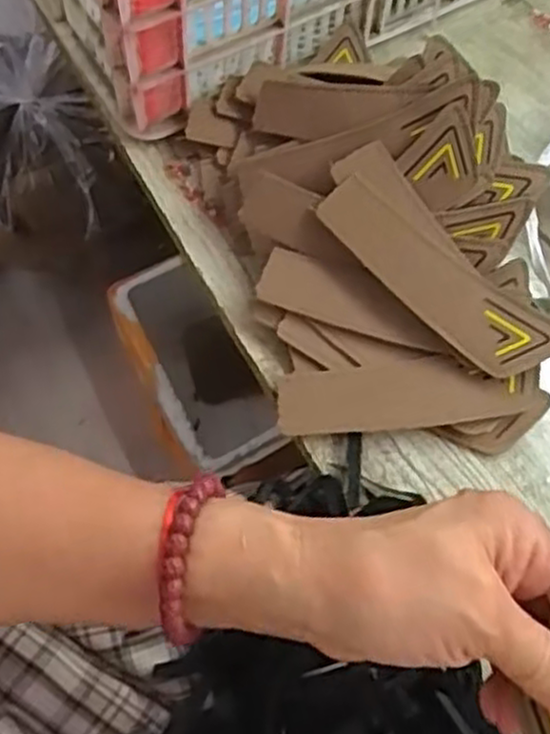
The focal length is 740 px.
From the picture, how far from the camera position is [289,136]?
472mm

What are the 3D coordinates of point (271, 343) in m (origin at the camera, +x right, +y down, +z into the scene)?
(-0.002, -0.017, 0.456)

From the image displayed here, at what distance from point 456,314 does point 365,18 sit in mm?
277

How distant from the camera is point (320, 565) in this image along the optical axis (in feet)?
0.897

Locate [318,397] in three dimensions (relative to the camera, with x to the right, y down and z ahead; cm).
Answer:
(2.5, 1.5, 43.6)

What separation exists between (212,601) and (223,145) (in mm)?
318

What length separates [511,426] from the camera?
0.434m

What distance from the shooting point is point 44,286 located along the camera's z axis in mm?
1072

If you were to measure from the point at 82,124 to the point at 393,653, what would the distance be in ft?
2.703

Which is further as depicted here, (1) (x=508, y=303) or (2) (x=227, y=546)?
(1) (x=508, y=303)

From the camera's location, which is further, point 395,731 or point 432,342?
point 432,342

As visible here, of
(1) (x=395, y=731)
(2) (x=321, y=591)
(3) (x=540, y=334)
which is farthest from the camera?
(3) (x=540, y=334)

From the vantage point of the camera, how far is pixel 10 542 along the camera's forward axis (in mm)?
287

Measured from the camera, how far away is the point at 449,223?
44.0 cm

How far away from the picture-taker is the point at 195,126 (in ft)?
1.649

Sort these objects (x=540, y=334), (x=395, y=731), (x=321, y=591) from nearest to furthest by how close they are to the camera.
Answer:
1. (x=321, y=591)
2. (x=395, y=731)
3. (x=540, y=334)

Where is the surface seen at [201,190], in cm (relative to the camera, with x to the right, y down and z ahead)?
(-5.1, -12.3, 50.3)

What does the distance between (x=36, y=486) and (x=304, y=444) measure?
0.572 feet

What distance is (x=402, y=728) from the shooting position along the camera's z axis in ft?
1.247

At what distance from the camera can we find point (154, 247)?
1.003 m

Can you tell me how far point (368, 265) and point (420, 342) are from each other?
0.175 ft

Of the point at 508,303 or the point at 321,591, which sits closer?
the point at 321,591

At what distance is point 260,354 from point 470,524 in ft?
0.674
